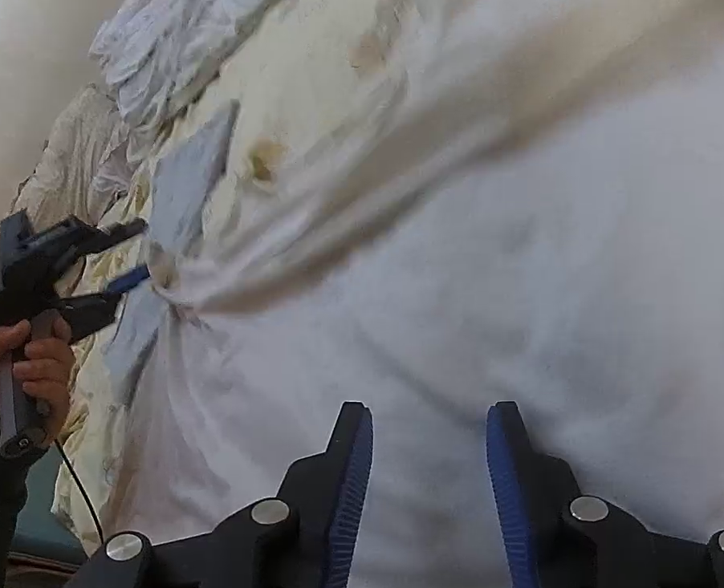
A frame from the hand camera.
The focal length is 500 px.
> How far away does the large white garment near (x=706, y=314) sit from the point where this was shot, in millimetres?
77mm
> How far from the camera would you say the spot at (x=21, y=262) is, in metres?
0.326m
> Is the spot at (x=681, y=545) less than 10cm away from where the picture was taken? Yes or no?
Yes
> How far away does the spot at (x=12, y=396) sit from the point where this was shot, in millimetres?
304mm
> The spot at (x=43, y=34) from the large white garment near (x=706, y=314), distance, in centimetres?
196.0cm
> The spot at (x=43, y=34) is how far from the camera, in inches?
51.6in
